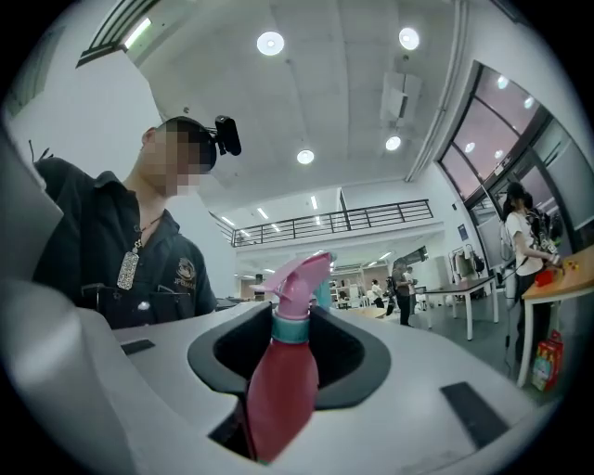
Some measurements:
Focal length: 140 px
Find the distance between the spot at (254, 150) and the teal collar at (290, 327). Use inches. 167.0 inches
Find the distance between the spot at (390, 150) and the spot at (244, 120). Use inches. 159.5 inches
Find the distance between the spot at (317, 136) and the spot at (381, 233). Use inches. 118.7 inches
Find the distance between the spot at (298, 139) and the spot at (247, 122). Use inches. 52.9 inches
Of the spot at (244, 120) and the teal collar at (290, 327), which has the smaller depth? the teal collar at (290, 327)
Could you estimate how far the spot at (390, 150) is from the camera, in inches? 128.0 inches
